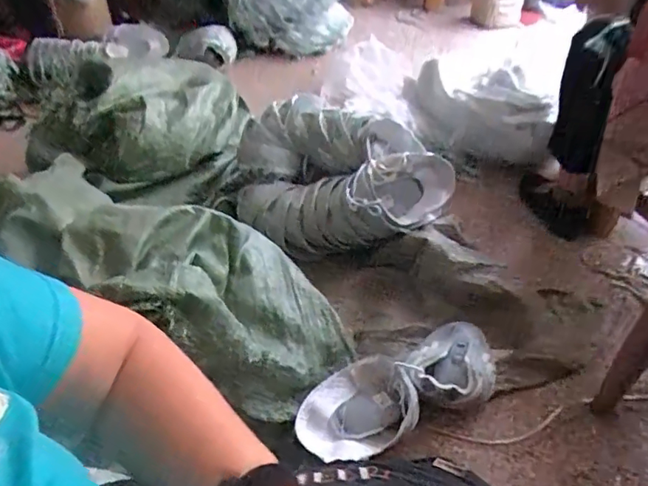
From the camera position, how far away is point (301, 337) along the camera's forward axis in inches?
35.03

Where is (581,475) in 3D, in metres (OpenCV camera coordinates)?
(0.416, 0.375, 0.828)

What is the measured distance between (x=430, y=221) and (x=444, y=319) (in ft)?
0.761

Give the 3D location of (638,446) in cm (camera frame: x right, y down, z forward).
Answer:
(52.4, 33.9, 85.3)

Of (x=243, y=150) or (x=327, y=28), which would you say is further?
(x=327, y=28)

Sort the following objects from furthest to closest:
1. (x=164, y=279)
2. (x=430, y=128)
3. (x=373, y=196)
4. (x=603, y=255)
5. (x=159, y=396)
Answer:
1. (x=430, y=128)
2. (x=603, y=255)
3. (x=373, y=196)
4. (x=164, y=279)
5. (x=159, y=396)

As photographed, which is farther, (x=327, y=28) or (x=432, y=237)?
(x=327, y=28)

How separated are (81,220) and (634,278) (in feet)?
3.638

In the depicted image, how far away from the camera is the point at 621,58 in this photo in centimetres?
99.6

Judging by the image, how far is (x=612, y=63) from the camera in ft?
3.398

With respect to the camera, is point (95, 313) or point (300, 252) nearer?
point (95, 313)

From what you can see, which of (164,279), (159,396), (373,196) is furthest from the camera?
(373,196)

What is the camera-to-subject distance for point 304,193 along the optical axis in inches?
44.45

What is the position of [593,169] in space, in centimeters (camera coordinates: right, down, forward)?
(60.9, -16.6, 116.0)

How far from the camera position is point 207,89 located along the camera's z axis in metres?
1.372

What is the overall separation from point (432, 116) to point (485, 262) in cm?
57.6

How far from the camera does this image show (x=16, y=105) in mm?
1749

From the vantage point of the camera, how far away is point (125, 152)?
1165mm

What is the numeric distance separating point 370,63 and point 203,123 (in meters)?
0.734

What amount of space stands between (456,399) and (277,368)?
12.17 inches

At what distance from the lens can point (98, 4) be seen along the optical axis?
1.753m

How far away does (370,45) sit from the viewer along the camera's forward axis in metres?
1.788

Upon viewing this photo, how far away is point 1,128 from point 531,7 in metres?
2.229
